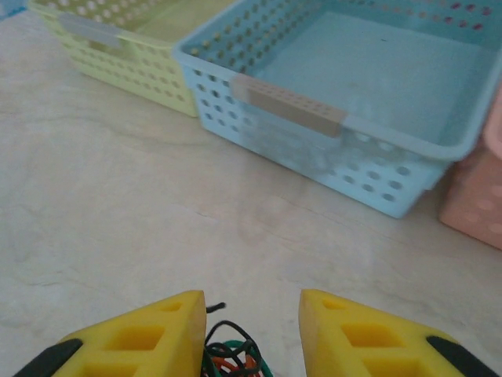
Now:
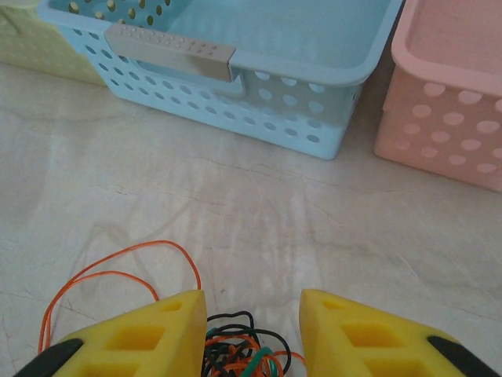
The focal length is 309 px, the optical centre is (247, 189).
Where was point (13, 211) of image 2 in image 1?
[100, 213]
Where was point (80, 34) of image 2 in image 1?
[199, 74]
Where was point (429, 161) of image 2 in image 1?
[495, 236]
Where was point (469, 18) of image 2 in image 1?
out of view
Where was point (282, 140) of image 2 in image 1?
[356, 194]
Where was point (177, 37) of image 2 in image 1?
[295, 94]
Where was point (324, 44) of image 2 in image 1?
[395, 114]
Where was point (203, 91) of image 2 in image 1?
[296, 139]
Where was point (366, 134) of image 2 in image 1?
[431, 201]
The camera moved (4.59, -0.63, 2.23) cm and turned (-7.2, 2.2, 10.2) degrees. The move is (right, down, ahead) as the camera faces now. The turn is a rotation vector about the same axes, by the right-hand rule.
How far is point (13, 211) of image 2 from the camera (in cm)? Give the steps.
Same point in image 1: (100, 213)
Lens distortion: small
With the camera's turn undone = (100, 213) rotated by (7.2, -2.2, -10.2) degrees = (90, 201)
Parallax in x = 90 - 13 = 77 px
Pixels from centre = 90 - 247 = -157 px
Depth = (focal length * move right - pixels from centre * move ahead) / parallax = (309 * 4.59 - (-157) * 2.23) / 77 = (1418.31 - (-350.11)) / 77 = 1768.42 / 77 = 23.0 cm
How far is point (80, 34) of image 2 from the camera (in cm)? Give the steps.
Same point in image 1: (199, 74)
Lens distortion: small
With the camera's turn undone = (199, 74) rotated by (7.2, -2.2, -10.2) degrees = (159, 39)
Parallax in x = 159 - 80 = 79 px
Pixels from centre = 159 - 247 = -88 px
Depth = (focal length * move right - pixels from centre * move ahead) / parallax = (309 * 4.59 - (-88) * 2.23) / 79 = (1418.31 - (-196.24)) / 79 = 1614.55 / 79 = 20.4 cm
